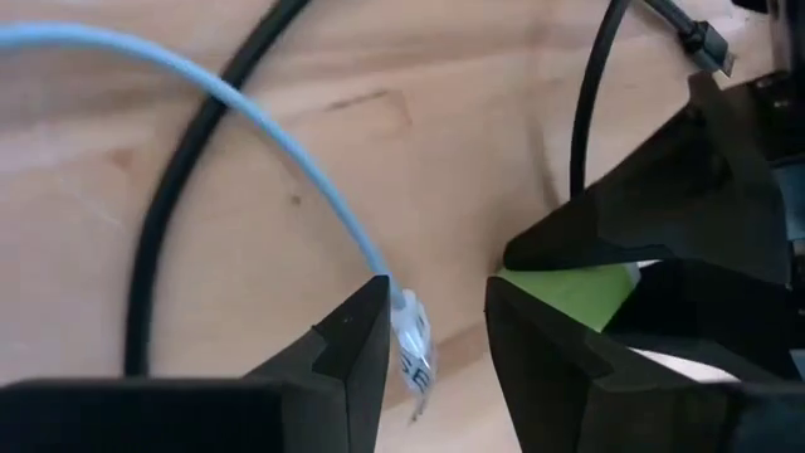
### If your gaze crosses the photo side to side and lands on the white label seen at column 413, row 359 later than the block seen at column 572, row 292, which edge is it heading toward, left or right?
Left

### Would lifting the block seen at column 572, row 292 straight up in the picture leave it on the right side of the image?
Yes

